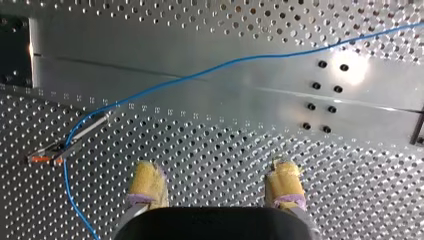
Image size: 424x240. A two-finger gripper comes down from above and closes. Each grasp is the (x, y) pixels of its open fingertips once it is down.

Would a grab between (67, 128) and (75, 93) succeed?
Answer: No

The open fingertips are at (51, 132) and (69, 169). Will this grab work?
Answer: Yes

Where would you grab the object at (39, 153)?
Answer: [[52, 134], [62, 166]]

